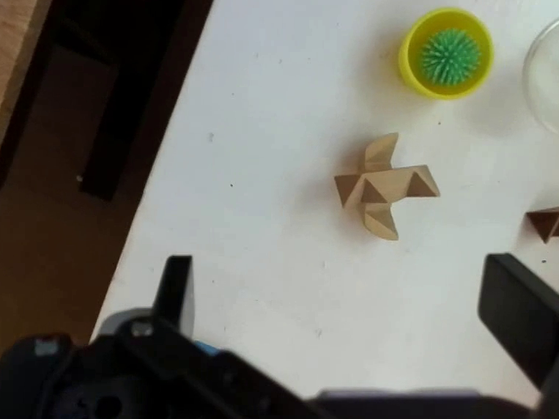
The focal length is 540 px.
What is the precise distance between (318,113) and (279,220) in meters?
0.080

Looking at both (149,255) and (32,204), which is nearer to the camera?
(149,255)

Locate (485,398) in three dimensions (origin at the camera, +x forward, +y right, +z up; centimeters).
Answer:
(10.0, 3.7, -3.4)

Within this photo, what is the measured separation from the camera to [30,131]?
40.88 inches

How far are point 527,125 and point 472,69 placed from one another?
0.234ft

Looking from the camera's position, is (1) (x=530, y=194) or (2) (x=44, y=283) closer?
(1) (x=530, y=194)

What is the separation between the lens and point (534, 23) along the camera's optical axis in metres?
0.378

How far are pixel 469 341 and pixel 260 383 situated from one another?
13.60 inches

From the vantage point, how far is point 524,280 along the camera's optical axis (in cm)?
14.3

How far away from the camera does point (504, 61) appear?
379 mm

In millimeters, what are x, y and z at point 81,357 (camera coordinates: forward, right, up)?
(110, -41, -31)

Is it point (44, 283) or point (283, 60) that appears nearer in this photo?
point (283, 60)

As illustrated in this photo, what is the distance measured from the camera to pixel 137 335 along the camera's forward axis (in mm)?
111

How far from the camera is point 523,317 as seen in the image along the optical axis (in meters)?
0.142

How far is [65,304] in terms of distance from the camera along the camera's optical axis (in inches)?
43.78

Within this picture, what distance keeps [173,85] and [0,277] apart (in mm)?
537

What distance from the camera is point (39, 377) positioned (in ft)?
0.315
